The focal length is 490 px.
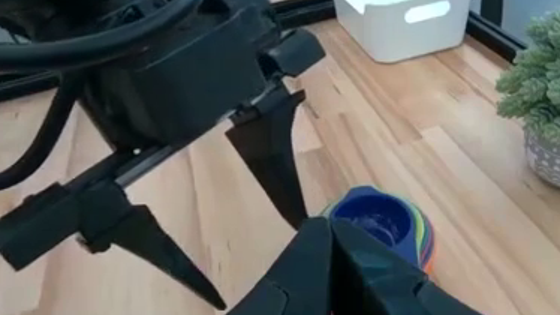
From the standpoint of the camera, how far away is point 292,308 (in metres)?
0.064

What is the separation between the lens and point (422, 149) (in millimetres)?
473

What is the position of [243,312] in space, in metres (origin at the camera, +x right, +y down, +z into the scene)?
(-0.005, 0.020, 0.063)

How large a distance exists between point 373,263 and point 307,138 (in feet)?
1.440

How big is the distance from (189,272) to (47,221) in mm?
71

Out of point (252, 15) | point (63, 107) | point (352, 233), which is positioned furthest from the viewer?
point (63, 107)

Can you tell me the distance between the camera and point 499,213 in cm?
39.2

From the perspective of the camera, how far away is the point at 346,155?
48.3cm

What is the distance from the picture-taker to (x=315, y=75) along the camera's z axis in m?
0.620

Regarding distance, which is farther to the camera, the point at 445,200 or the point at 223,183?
the point at 223,183

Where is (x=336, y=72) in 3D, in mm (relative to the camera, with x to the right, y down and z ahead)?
(72, -109, 619)

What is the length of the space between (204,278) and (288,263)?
17.4 centimetres

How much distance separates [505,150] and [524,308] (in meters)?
0.173

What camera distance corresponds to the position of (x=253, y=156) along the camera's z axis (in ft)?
0.907

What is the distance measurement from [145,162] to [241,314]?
175 mm

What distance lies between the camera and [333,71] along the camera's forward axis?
0.624 meters

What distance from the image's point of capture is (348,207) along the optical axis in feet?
1.081

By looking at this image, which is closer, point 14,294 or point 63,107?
point 63,107

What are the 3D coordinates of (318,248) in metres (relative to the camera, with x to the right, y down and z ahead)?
(0.007, 0.016, 0.086)

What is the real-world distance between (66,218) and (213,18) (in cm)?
10.1

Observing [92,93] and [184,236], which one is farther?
[184,236]

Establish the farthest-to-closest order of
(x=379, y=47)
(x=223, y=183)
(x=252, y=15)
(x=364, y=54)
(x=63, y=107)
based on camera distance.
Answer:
(x=364, y=54) > (x=379, y=47) > (x=223, y=183) > (x=63, y=107) > (x=252, y=15)

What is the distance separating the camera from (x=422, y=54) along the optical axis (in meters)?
0.617
